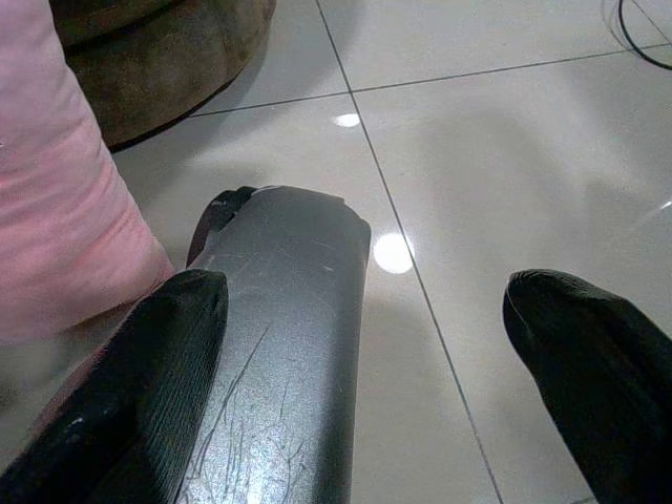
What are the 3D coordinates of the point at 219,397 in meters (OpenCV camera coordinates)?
(-0.029, 0.037, 0.106)

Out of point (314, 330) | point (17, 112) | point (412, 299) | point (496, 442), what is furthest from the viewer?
point (412, 299)

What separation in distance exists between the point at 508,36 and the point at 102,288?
2.404 ft

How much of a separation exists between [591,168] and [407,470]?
1.580ft

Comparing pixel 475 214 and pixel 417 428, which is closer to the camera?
pixel 417 428

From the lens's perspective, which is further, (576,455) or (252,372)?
(252,372)

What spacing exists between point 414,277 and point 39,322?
40.0 centimetres

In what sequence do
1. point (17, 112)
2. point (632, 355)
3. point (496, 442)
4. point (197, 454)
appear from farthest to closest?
point (496, 442), point (17, 112), point (197, 454), point (632, 355)

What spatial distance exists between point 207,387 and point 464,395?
42.9 centimetres

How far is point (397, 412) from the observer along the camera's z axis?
453 millimetres

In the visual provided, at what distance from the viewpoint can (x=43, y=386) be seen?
43.8 cm

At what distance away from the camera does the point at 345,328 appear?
0.14m

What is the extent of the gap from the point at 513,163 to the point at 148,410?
0.63 meters

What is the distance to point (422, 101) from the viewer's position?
0.65m

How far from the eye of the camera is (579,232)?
0.55 meters

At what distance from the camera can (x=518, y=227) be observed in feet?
1.82

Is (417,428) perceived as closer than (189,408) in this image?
No

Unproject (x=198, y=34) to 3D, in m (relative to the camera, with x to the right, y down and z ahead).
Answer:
(-0.156, -0.248, 0.488)

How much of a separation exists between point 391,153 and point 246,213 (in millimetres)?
451

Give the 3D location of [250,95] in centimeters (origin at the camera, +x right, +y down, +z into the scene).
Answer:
(-12.7, -23.3, 64.1)

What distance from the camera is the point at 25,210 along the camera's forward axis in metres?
0.32

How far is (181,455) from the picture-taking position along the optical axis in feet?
0.24

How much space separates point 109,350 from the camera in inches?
2.60
